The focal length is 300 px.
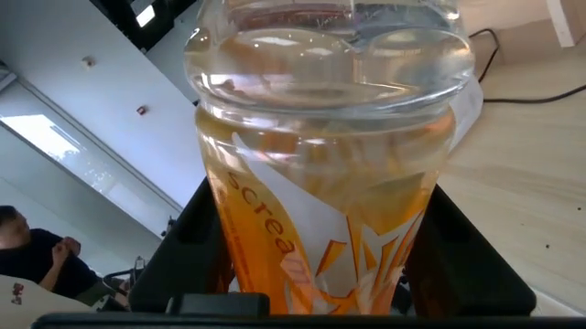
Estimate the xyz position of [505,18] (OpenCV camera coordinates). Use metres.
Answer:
(0.461, -0.316, 0.629)

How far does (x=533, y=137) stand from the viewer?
40.5 cm

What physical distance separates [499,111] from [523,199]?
0.626 feet

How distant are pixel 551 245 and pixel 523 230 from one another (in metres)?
0.031

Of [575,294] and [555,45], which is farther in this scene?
[555,45]

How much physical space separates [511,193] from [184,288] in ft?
1.416

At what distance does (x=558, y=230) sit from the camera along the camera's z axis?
0.311 metres

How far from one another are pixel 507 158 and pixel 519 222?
0.357 ft

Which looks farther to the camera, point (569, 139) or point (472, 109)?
point (472, 109)

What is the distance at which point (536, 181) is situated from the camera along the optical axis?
14.28 inches

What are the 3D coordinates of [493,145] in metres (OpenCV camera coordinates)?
(0.305, -0.030, 0.444)

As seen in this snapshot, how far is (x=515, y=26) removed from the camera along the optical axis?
61.3 centimetres

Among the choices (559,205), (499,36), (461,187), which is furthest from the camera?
(499,36)

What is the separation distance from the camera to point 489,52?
2.014 feet

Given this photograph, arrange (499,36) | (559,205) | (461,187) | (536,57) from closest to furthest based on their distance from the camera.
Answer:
(559,205), (461,187), (536,57), (499,36)

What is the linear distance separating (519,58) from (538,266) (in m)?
0.417

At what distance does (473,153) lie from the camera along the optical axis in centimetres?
46.0

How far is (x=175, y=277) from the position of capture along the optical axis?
0.070m

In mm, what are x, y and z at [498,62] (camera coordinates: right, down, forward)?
(403, -200, 570)

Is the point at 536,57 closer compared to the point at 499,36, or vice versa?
the point at 536,57

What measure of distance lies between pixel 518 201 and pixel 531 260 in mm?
79

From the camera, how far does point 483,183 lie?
41.2cm

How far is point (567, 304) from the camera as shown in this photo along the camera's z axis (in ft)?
0.885
